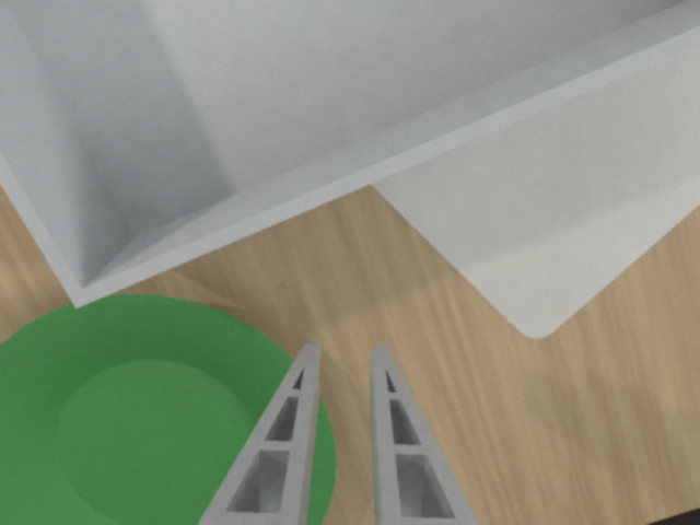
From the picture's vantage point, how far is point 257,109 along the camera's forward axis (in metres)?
0.222

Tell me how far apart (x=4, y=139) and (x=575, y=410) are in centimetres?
23.6

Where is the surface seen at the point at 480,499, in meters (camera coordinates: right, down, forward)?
(0.059, 0.106, 0.281)

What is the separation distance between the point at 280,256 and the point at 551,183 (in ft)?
0.352

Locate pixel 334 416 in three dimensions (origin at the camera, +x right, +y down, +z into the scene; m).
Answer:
(-0.007, 0.065, 0.265)

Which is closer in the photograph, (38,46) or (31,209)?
(31,209)

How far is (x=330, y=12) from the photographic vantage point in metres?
0.213

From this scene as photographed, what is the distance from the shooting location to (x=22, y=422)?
24.7 cm

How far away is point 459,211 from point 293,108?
0.241 feet

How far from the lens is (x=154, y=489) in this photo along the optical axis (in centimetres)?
26.7

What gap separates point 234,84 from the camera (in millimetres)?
219

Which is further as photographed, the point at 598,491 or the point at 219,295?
the point at 598,491

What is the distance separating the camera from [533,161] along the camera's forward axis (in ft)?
0.772

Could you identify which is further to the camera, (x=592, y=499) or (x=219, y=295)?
(x=592, y=499)

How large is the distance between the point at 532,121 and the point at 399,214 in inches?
2.33

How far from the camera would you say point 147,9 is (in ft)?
0.689

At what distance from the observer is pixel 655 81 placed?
229 millimetres
